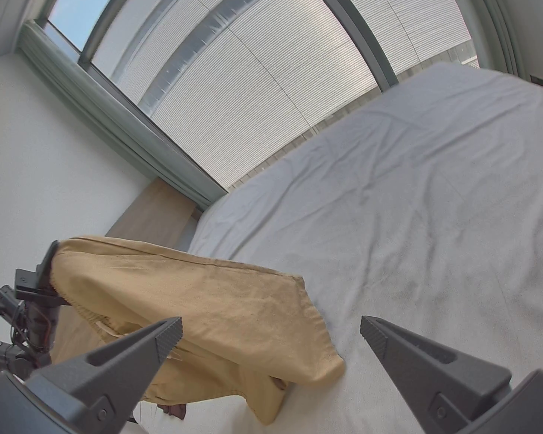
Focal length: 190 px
Operator: what is distance of pixel (279, 151) to the camera
Use cm. Tell me briefly.
Robot: About 131.2 centimeters.
Operator: How far away does pixel (361, 350) sit from the point where this was shot in cm? Tell me briefly.
Robot: It's about 28.1 centimeters away.
Operator: Range to pixel (201, 122) in cm? Tell me briefly.
Robot: Maybe 121.7 centimeters.
Operator: the camera and pixel (325, 73) more than 43 centimeters apart? Answer yes or no.
Robot: yes
